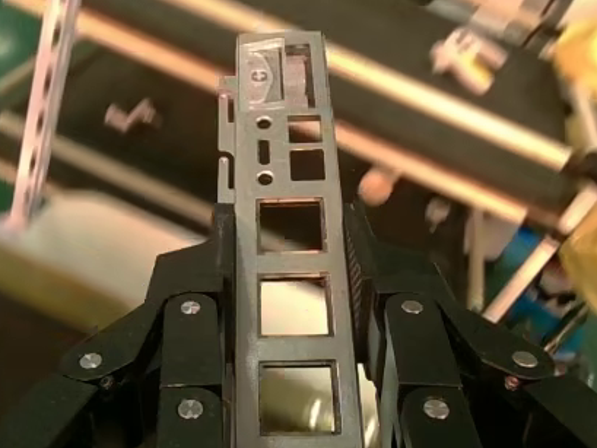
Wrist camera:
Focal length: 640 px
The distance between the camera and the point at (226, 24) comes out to 1.0 metres.
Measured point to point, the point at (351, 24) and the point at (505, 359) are 1.2 metres apart.
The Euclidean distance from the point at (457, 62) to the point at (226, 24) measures 0.5 metres.
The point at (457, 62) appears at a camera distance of 1.2 metres.
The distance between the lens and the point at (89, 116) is 1.4 metres.
